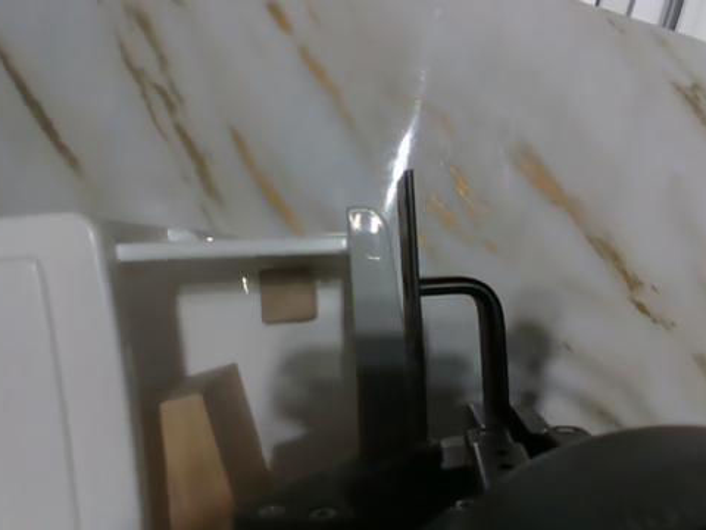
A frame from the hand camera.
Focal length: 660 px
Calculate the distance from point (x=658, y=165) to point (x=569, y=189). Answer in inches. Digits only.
2.0
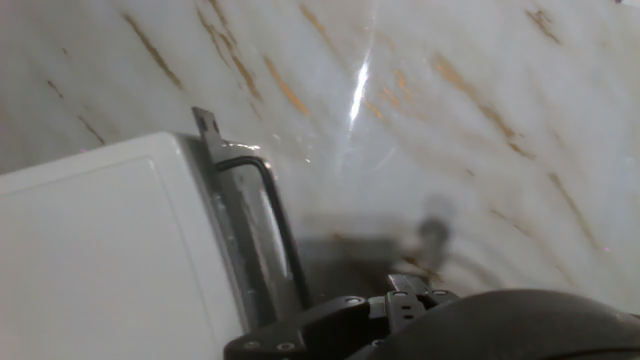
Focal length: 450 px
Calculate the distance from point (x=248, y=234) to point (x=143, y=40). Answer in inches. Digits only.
10.1
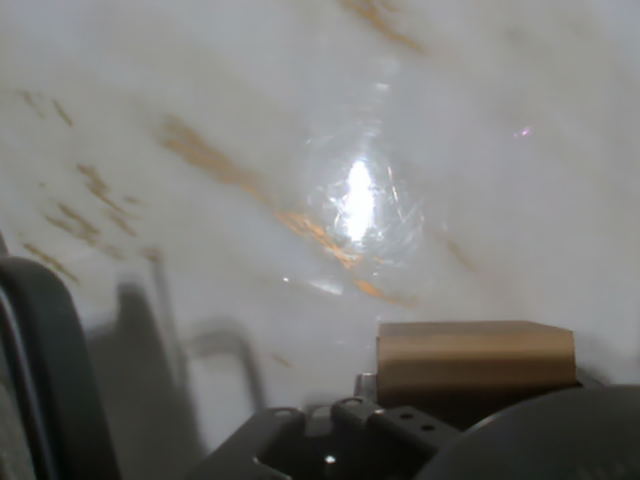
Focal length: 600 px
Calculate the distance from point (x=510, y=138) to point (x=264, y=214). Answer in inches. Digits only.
4.3
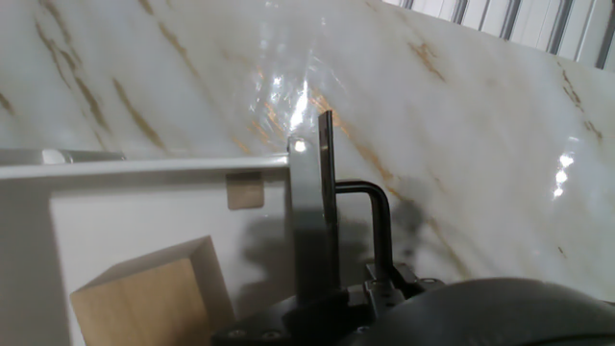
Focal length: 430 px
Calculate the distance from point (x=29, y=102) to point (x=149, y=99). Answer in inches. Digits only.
3.7
